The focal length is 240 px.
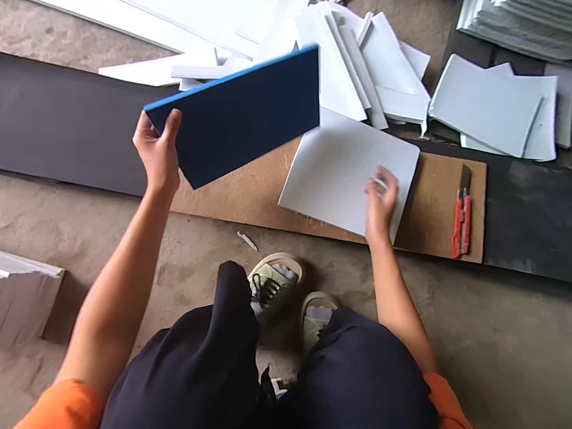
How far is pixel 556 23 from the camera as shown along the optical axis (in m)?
0.550

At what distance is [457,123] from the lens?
596 millimetres

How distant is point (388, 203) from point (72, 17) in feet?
2.836

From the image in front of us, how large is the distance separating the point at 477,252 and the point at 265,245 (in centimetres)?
46.1

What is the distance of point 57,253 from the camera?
56.4 cm

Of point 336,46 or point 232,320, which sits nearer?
point 232,320

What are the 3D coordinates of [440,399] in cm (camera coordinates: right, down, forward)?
(18.0, 21.6, 28.4)

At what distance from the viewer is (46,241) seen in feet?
1.883

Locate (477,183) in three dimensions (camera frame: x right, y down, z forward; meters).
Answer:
(0.416, -0.067, 0.529)

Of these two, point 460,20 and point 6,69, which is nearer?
point 6,69

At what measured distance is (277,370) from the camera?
0.557 metres

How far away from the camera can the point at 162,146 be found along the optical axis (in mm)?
342

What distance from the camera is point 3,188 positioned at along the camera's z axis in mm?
571

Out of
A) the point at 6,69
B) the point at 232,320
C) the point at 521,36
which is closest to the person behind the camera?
the point at 232,320

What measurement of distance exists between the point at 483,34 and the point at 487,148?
0.962 ft

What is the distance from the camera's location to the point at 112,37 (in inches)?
23.92

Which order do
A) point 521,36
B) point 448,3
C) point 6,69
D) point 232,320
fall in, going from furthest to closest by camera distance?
point 448,3 → point 521,36 → point 6,69 → point 232,320

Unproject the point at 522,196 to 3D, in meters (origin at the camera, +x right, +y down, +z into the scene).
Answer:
(0.542, -0.040, 0.558)

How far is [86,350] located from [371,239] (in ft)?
1.341

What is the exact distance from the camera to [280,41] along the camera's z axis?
22.71 inches

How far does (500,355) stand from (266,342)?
1.888 feet

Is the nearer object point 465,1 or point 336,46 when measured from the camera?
point 336,46

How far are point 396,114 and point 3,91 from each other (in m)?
0.869
